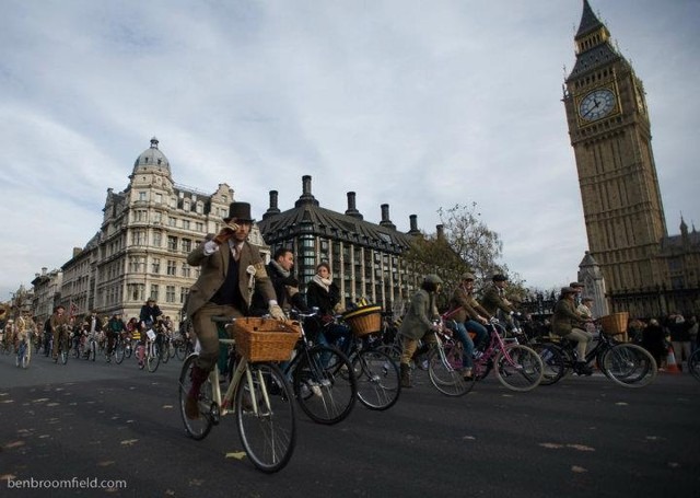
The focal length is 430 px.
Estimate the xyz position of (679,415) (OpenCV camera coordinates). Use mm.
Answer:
(3776, 1904, 4934)

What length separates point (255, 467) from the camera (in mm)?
3379

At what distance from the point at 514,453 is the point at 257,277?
2.84 metres

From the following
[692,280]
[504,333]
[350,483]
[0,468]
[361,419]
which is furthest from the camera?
[692,280]

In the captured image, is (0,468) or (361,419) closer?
(0,468)

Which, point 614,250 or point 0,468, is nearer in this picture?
point 0,468

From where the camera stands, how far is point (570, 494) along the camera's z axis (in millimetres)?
2744

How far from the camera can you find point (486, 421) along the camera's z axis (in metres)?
4.87

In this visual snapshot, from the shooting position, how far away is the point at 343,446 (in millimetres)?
3973

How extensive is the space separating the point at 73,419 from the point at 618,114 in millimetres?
87769

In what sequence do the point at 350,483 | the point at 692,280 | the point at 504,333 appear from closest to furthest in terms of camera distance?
the point at 350,483 < the point at 504,333 < the point at 692,280

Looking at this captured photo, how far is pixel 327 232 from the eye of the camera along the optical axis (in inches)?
2817

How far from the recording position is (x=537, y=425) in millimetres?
4625

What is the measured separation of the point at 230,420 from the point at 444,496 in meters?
3.07

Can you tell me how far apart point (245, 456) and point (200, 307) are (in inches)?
54.7

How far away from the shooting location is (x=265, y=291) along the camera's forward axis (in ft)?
14.0

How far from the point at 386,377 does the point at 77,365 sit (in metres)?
13.1

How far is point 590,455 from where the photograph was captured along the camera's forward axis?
3.50m

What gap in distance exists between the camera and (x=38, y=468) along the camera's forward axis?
11.6 feet

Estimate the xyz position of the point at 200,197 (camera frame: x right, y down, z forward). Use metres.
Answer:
(-22.28, -7.67, 64.31)

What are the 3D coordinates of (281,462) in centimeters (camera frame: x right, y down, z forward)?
(-50, 156, 315)

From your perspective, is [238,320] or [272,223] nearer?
[238,320]

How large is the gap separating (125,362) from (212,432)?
13.1 metres
